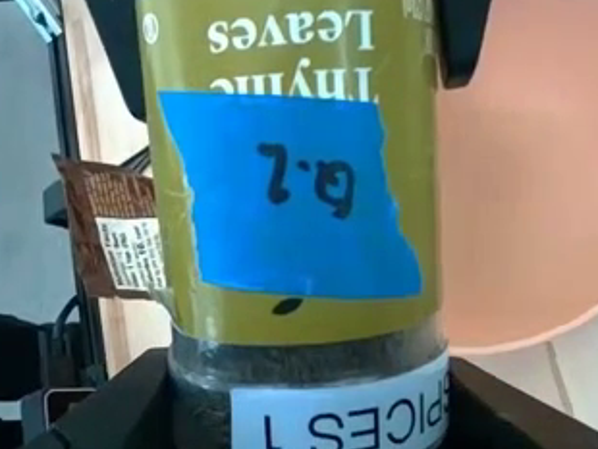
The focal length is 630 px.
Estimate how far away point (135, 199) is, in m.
0.317
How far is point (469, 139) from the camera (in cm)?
29.0
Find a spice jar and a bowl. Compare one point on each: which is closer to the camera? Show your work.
Spice jar: pixel (290, 37), depth: about 7.1 cm
Bowl: pixel (571, 130), depth: about 26.1 cm
Compare the depths: 7.1 < 26.1
Closer to the camera: spice jar
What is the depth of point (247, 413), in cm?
8.0
